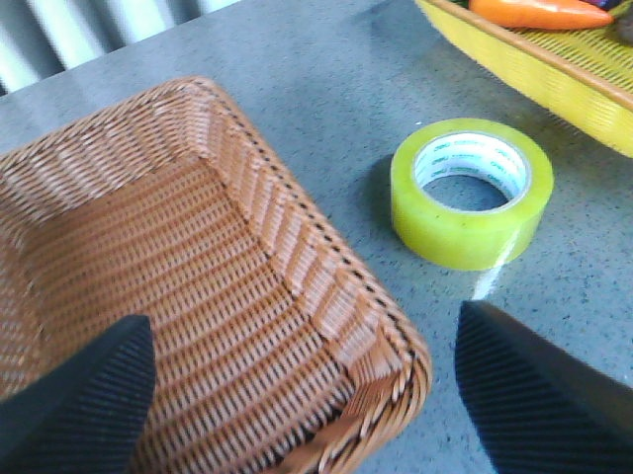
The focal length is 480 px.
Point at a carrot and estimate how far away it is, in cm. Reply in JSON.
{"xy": [546, 15], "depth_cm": 47.9}
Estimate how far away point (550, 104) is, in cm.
41.6
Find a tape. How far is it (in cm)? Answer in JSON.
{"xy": [487, 150], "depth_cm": 37.9}
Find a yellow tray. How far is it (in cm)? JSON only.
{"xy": [577, 73], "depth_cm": 35.8}
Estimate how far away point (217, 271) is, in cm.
36.6
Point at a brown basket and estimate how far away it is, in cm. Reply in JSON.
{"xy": [154, 207], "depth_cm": 41.3}
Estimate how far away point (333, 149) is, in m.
0.450
